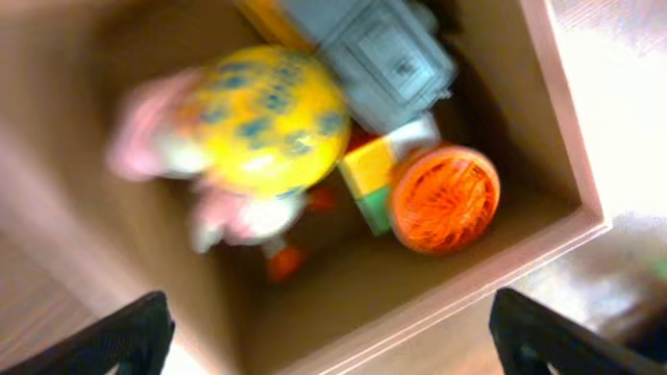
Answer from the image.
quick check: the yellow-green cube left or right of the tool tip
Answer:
right
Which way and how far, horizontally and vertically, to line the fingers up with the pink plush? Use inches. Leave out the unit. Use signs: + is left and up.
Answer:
3.5, 0.8
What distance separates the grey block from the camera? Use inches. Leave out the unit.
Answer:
5.5
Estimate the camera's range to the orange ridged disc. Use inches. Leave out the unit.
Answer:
6.7
